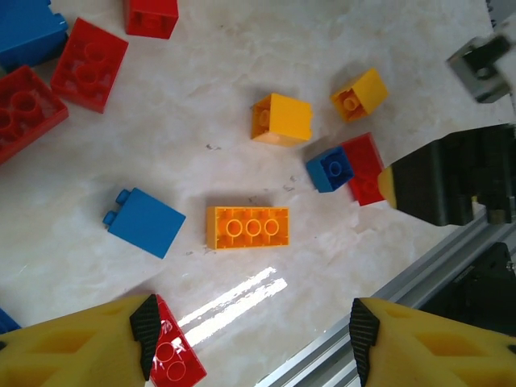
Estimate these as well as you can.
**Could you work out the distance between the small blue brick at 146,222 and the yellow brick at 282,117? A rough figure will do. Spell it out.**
Thirteen centimetres

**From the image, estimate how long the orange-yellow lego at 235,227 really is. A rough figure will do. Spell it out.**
Seven centimetres

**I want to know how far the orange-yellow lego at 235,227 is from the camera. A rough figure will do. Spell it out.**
Twenty-four centimetres

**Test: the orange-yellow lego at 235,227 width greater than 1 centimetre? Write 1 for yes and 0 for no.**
1

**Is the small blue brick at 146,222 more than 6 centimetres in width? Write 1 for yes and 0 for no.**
0

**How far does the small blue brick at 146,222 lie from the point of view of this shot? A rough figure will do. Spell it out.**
Twenty centimetres

